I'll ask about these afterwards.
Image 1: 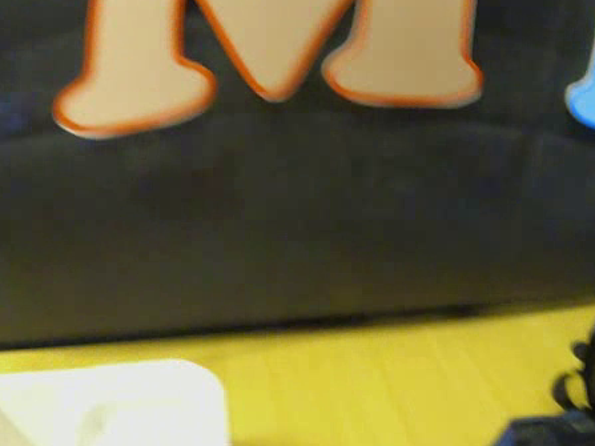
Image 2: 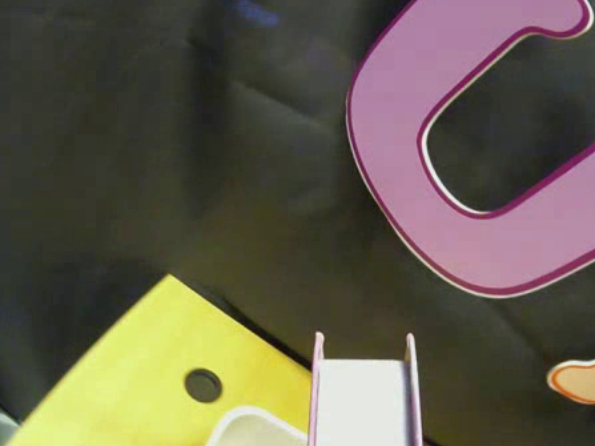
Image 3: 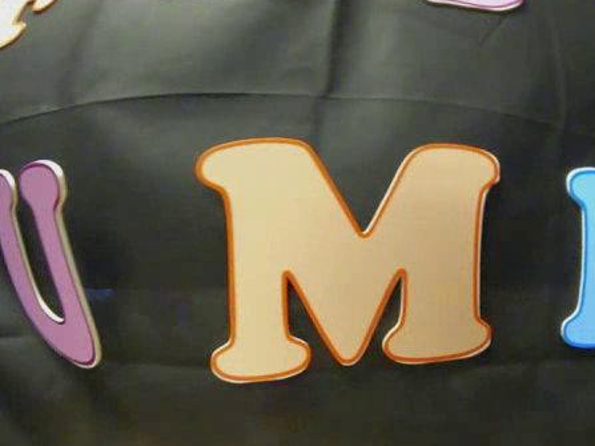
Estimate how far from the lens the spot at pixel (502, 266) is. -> The camera's distance to the spot at pixel (502, 266) comes out to 0.377 m.
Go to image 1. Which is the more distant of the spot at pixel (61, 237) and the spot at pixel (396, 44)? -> As for the spot at pixel (61, 237) and the spot at pixel (396, 44), the farther away is the spot at pixel (61, 237).
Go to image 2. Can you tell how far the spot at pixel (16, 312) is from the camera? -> The spot at pixel (16, 312) is at a depth of 0.518 m.
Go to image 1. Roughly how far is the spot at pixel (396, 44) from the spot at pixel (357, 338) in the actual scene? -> The distance separating the spot at pixel (396, 44) and the spot at pixel (357, 338) is roughly 0.395 m.
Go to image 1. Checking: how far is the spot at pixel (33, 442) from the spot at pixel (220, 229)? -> distance from the spot at pixel (33, 442) to the spot at pixel (220, 229) is roughly 0.275 m
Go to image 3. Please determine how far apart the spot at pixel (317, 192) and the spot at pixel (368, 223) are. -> The 3D distance between the spot at pixel (317, 192) and the spot at pixel (368, 223) comes to 0.055 m.
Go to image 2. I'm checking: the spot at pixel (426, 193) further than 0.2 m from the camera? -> yep
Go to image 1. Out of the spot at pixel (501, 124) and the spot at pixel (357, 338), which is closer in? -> When the spot at pixel (501, 124) and the spot at pixel (357, 338) are compared by distance to the camera, the closer is the spot at pixel (501, 124).
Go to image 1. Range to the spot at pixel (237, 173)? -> The distance between the lens and the spot at pixel (237, 173) is 0.376 m.
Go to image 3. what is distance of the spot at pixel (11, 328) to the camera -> The distance between the lens and the spot at pixel (11, 328) is 0.442 m.
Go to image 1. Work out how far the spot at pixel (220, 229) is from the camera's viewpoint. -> The spot at pixel (220, 229) has a depth from the camera of 0.412 m.
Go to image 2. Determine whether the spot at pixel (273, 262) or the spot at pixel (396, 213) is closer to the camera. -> In the comparison between the spot at pixel (273, 262) and the spot at pixel (396, 213), the closer to the camera is the spot at pixel (396, 213).
